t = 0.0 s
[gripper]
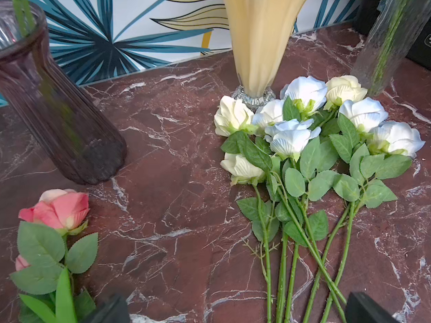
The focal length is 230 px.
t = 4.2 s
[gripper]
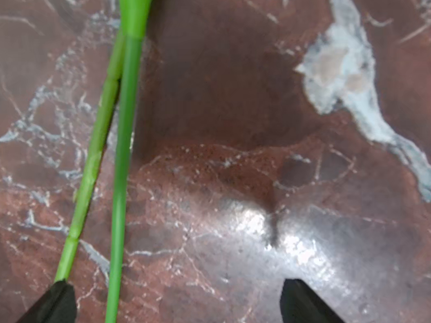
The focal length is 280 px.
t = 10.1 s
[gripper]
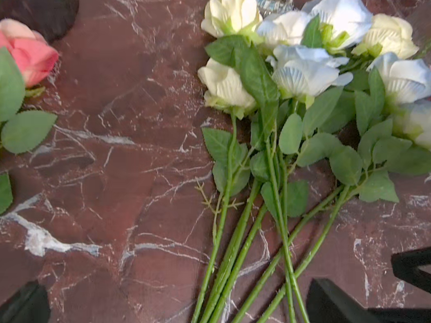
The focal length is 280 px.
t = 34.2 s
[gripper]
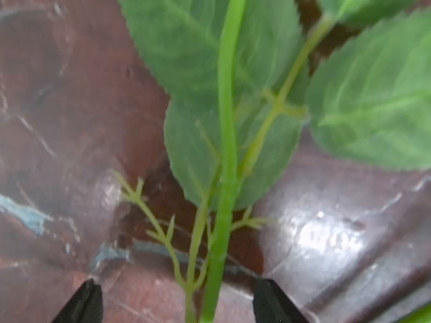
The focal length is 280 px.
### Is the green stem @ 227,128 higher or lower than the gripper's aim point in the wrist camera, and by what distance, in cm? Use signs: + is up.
+5

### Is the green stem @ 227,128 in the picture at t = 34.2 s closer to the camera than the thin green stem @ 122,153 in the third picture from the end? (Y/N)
Y

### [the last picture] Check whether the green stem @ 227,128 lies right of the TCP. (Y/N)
Y

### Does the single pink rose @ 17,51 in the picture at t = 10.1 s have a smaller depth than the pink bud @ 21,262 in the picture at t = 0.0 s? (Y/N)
Y

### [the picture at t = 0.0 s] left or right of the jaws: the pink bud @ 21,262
left

